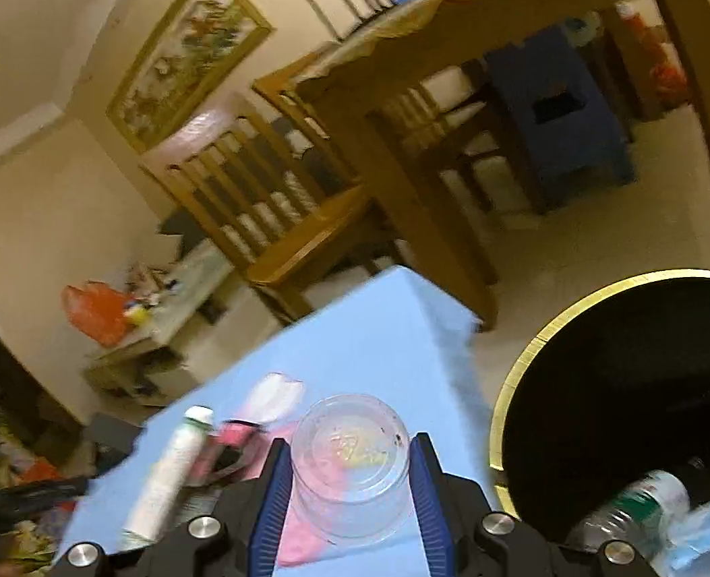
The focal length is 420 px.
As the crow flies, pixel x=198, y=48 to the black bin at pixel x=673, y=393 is 3.03 metres.
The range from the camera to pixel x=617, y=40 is 1.21 metres.
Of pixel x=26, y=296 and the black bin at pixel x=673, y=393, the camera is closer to the black bin at pixel x=673, y=393.
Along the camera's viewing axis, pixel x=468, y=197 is 1.82 metres out.
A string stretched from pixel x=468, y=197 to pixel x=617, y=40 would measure 1.03 metres.
